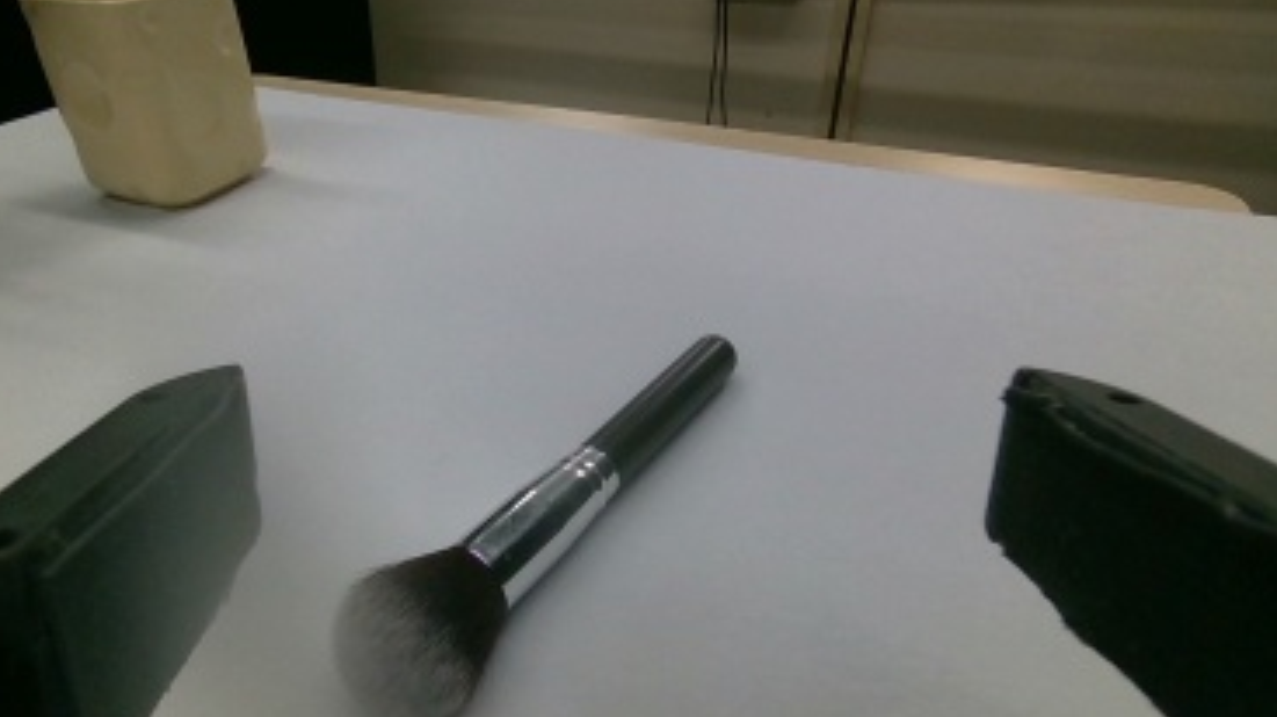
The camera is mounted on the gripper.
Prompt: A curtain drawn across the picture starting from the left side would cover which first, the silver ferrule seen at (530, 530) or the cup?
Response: the cup

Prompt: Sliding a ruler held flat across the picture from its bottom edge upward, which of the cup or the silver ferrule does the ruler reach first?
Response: the silver ferrule

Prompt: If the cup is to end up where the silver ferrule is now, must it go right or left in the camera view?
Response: right

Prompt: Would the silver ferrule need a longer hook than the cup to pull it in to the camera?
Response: no

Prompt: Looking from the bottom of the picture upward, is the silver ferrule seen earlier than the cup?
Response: yes

